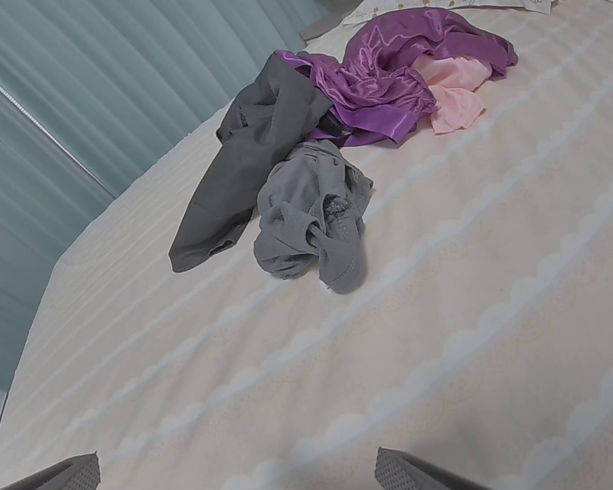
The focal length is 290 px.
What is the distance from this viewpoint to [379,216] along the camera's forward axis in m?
0.279

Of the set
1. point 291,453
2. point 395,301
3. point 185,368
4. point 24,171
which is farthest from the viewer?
point 24,171

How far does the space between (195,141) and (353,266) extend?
88.1 cm

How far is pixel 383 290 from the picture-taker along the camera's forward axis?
8.70 inches

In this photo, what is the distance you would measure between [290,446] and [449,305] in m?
0.138

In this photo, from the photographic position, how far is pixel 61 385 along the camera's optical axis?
0.329 meters

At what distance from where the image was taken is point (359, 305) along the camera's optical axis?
0.221 metres

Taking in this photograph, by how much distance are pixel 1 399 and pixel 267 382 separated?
247.5 cm

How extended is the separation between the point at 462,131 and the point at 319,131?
0.166 m

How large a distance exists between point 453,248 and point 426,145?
15.1 cm

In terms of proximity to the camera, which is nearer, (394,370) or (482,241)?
(394,370)

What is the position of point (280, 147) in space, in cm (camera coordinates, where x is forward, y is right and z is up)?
(32.7, -2.5, 10.8)

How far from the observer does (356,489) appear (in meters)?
0.129

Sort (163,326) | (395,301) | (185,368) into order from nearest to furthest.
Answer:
1. (395,301)
2. (185,368)
3. (163,326)

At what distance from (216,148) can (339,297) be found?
2.002 feet

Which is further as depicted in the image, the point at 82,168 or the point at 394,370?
the point at 82,168

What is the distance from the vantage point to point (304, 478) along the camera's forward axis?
0.466 feet

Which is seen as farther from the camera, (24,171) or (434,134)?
(24,171)

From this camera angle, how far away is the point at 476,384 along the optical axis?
0.485 feet

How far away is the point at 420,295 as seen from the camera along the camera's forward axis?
8.08 inches

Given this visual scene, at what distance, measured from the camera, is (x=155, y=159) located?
131.0 centimetres

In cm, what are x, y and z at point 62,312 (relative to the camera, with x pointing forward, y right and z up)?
(53.9, -58.1, -14.0)

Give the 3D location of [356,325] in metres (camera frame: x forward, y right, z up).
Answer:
(0.211, 0.037, -0.056)
